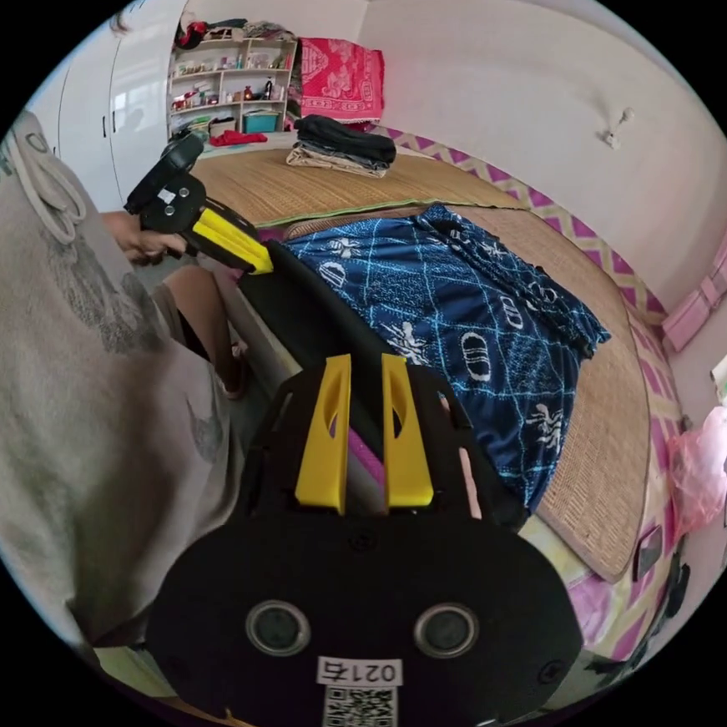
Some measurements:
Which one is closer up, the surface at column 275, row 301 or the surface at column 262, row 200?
the surface at column 275, row 301
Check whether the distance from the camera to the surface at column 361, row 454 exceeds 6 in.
yes
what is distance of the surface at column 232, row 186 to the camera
20.3 in
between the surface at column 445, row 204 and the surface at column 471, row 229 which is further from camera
the surface at column 445, row 204
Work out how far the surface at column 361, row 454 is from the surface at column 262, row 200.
23.5 in
